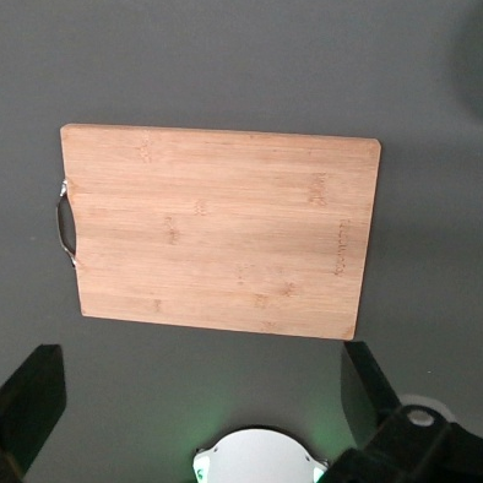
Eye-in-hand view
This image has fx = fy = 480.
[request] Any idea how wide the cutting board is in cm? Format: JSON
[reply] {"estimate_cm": 32}
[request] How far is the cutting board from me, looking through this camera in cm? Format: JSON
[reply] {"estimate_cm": 52}
